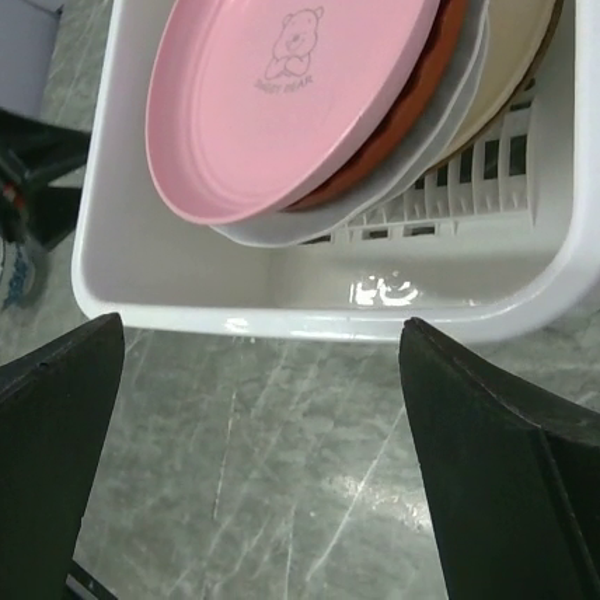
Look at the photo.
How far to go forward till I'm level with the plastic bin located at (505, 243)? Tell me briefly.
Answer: 12.3 cm ahead.
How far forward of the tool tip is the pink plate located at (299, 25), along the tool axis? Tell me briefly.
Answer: 18.3 cm ahead.
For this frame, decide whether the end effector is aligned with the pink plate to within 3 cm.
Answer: Yes.
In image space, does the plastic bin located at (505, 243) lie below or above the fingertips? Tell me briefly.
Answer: The plastic bin located at (505, 243) appears above the fingertips in the picture.
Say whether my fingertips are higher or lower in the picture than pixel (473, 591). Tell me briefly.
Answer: The fingertips are higher in the picture.
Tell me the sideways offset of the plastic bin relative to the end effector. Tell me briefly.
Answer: Estimate: 13.1 cm right.
